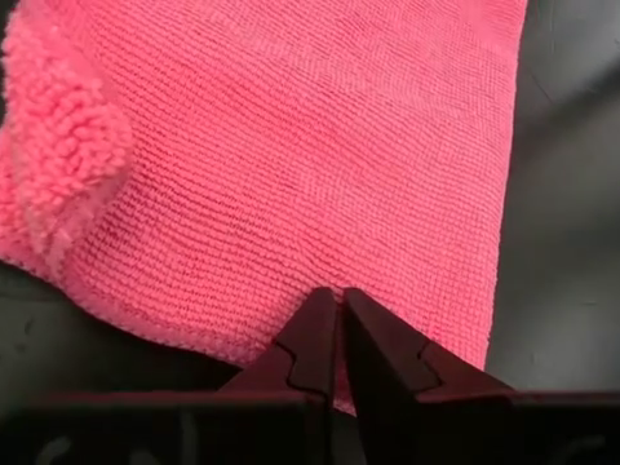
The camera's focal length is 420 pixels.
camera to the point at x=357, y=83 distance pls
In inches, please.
5.4 inches.
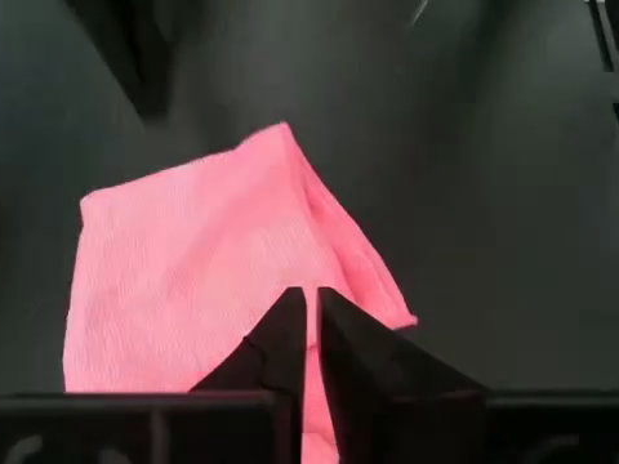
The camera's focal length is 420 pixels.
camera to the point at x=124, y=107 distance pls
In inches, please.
10.7 inches.
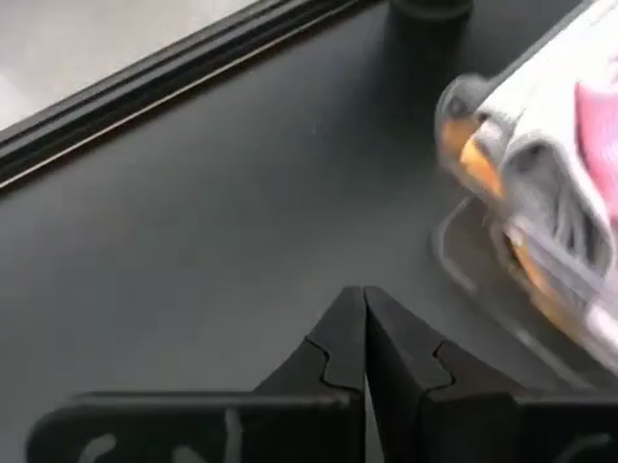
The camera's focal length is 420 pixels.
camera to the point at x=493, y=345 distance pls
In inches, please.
8.4 inches.
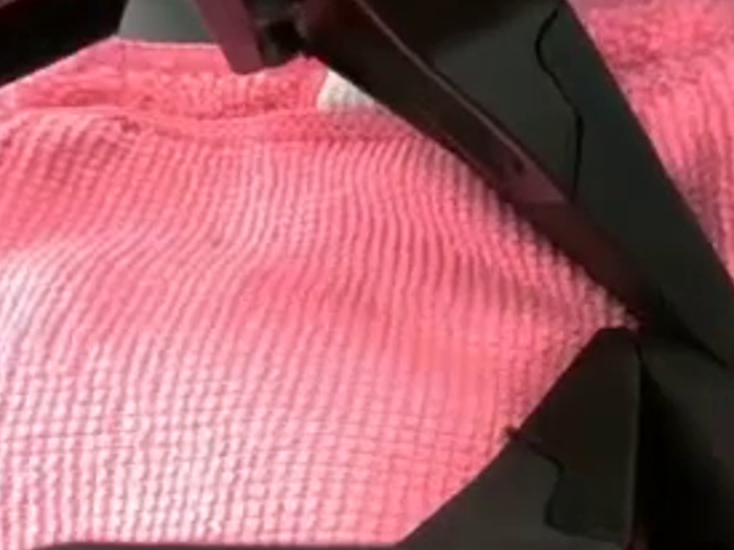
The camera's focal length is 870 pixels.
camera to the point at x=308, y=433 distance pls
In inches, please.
4.0 inches.
